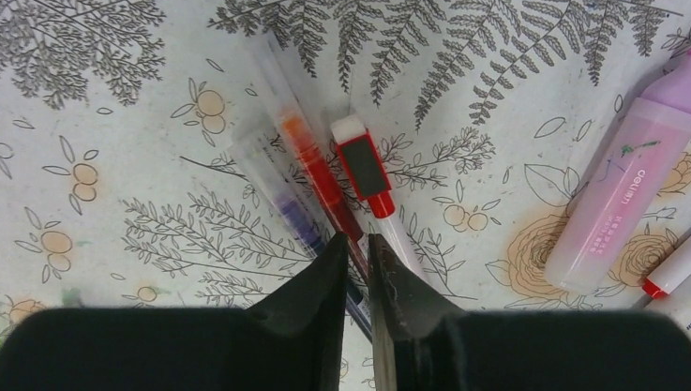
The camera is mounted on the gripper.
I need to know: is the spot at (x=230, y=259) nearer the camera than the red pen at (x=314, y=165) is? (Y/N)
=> N
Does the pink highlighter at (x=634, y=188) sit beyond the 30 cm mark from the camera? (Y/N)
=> N
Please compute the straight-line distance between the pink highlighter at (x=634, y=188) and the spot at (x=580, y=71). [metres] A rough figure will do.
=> They're about 0.05 m apart.
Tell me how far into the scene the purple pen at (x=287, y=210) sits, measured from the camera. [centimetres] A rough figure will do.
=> 16 cm, roughly.
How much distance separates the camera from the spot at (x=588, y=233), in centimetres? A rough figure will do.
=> It's about 15 cm away.
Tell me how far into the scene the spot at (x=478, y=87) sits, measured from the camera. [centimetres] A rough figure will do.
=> Close to 15 cm.
